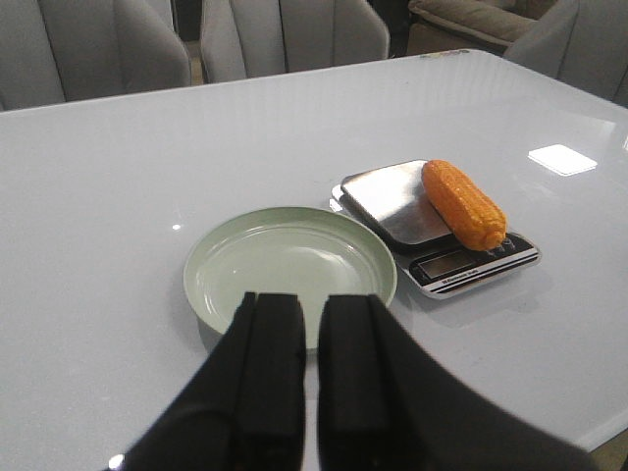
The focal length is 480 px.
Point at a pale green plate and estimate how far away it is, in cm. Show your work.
Position in the image: (312, 254)
Opposite edges: (189, 256), (393, 293)
Apparent span = sqrt((393 - 189)**2 + (293 - 256)**2) = 207 px
Actual span ~ 19.5 cm
Distance = focal length * actual span / apparent span = 480 * 19.5 / 207 = 45.2 cm
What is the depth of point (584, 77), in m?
1.059
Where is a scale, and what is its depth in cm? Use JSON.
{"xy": [387, 198], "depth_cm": 53.5}
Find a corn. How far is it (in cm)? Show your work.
Position in the image: (474, 218)
Opposite edges: (445, 221), (478, 188)
Apparent span = sqrt((478 - 445)**2 + (221 - 188)**2) = 47 px
Actual span ~ 4.6 cm
Distance = focal length * actual span / apparent span = 480 * 4.6 / 47 = 47.0 cm
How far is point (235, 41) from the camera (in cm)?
115.4
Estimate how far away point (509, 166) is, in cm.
68.5
